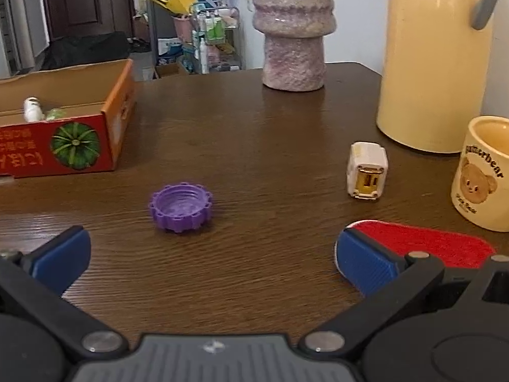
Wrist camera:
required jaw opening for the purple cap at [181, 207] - 5.5 centimetres
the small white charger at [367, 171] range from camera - 32.7 centimetres
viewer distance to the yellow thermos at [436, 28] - 34.6 centimetres
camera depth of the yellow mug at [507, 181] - 25.0 centimetres
